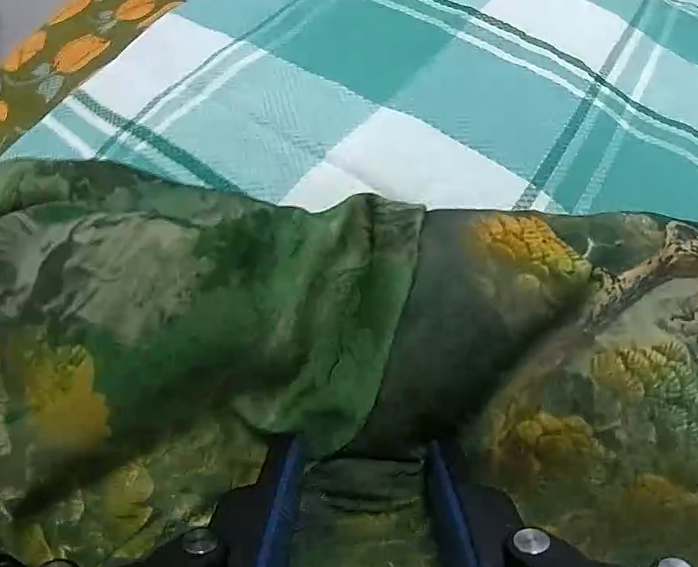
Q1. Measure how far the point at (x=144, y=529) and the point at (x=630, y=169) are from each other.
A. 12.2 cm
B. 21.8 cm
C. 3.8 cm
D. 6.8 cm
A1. B. 21.8 cm

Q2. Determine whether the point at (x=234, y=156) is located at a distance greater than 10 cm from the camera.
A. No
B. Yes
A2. B. Yes

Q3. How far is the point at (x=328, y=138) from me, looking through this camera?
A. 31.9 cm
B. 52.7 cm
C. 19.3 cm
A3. C. 19.3 cm

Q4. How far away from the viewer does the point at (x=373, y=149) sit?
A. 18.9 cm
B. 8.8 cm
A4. A. 18.9 cm

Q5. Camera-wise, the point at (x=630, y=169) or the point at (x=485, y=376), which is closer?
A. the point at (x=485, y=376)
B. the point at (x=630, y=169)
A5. A. the point at (x=485, y=376)

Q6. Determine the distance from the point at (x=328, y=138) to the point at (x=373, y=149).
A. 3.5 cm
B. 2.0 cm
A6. B. 2.0 cm

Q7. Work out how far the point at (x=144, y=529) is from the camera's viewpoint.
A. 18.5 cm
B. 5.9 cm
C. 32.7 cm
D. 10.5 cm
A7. D. 10.5 cm

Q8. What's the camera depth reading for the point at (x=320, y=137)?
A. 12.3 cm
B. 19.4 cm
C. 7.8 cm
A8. B. 19.4 cm

